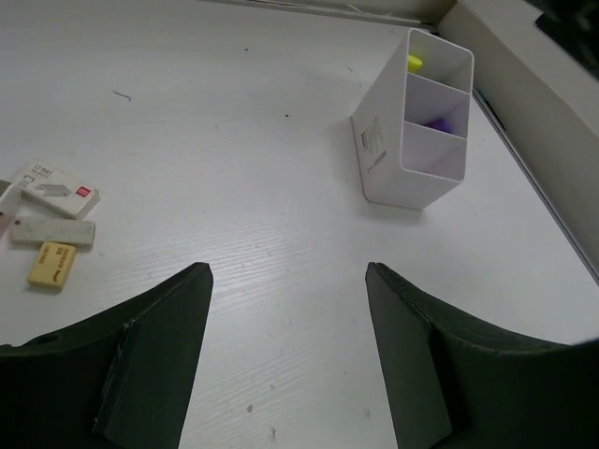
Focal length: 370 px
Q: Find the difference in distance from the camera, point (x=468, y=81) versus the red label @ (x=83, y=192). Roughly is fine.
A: Around 5 inches
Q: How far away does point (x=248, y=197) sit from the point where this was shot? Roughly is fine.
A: Around 15 inches
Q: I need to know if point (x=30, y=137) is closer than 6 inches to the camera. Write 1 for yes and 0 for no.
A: 0
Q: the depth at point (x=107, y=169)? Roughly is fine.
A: Around 13 inches
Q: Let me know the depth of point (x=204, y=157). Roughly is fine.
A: Around 15 inches
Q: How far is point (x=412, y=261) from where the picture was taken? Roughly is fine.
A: Around 17 inches
